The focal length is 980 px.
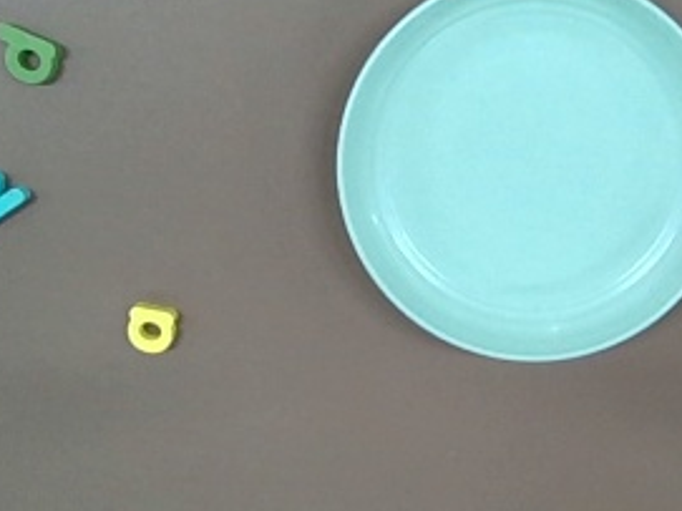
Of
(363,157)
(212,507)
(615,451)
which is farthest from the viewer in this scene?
(212,507)

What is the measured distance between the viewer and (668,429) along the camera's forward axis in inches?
20.63

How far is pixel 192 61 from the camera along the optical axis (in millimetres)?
515

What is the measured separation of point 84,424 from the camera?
0.577 metres

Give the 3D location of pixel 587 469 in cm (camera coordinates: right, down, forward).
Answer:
(13.9, 12.1, 53.7)

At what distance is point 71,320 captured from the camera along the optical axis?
56.2 cm

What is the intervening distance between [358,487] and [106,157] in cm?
22.8

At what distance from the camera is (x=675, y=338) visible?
511 mm

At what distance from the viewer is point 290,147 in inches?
20.42

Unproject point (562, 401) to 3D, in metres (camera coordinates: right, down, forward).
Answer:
(0.123, 0.081, 0.530)

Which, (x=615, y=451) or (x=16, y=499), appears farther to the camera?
(x=16, y=499)

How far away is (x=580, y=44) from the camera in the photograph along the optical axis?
475mm

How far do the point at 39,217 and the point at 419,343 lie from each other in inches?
8.41

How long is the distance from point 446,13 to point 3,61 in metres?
0.230

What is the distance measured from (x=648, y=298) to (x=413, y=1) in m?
0.194

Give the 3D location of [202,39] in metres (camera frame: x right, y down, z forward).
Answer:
(-0.069, -0.110, 0.512)

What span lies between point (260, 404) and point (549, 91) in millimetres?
235

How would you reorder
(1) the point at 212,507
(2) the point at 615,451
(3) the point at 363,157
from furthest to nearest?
(1) the point at 212,507 > (2) the point at 615,451 > (3) the point at 363,157

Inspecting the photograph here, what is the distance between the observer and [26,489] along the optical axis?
59.3 cm

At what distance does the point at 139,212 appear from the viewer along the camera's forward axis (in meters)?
0.540

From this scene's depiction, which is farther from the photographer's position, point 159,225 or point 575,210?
point 159,225

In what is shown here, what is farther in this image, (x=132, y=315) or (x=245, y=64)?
(x=132, y=315)

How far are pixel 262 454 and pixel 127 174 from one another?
172mm
